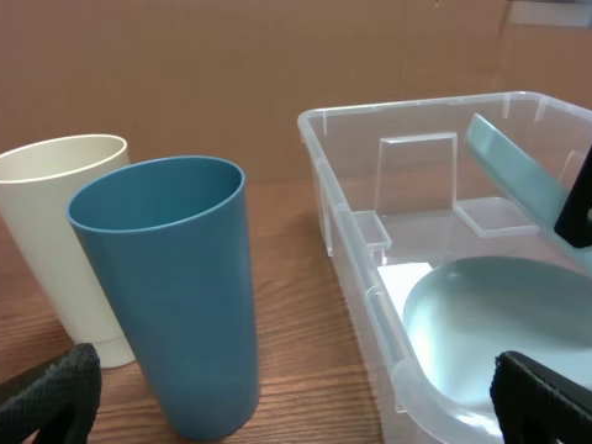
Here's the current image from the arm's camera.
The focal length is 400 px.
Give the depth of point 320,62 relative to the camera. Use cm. Estimated at 55 cm.
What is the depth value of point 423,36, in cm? 55 cm or so.
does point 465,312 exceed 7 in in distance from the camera Yep.
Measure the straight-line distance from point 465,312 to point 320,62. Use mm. It's about 393 mm.
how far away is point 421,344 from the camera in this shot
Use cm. The depth is 29 cm.
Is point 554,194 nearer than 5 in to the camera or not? Nope.
